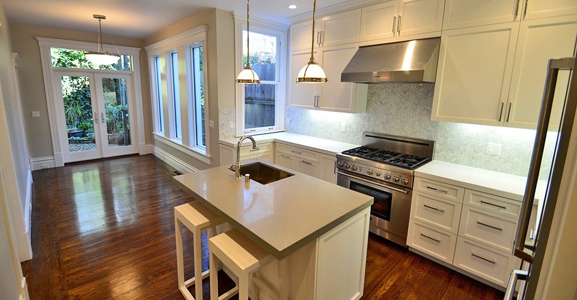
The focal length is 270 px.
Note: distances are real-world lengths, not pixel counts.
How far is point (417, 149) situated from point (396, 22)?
56.1 inches

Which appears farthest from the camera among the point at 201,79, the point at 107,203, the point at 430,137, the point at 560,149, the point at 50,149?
the point at 50,149

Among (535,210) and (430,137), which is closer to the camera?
(535,210)

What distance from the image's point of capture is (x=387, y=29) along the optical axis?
2971 mm

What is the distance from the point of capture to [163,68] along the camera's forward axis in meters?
5.48

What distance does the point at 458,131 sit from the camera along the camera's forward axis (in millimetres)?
2852

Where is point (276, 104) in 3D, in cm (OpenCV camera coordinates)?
(-21, -80, 471)

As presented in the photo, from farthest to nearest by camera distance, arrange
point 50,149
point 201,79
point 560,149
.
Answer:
point 50,149, point 201,79, point 560,149

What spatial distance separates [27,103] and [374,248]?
663cm

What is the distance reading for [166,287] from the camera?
7.55 ft

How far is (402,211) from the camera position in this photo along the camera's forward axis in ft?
9.16

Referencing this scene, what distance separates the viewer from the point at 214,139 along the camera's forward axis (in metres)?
4.28

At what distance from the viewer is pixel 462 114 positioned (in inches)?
100

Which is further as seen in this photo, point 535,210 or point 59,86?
point 59,86

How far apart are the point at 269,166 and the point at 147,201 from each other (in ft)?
7.86

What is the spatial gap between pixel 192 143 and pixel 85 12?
252cm

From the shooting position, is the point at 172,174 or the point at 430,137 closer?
the point at 430,137

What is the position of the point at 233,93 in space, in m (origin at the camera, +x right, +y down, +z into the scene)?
(-0.84, -0.87, 4.14)

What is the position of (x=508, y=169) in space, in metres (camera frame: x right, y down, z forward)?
(2.10, 0.19, 2.58)

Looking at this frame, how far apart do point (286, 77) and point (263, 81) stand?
42 cm

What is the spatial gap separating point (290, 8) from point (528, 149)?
10.0 ft

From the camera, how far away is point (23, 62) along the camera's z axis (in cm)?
504

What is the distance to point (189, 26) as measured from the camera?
4422mm
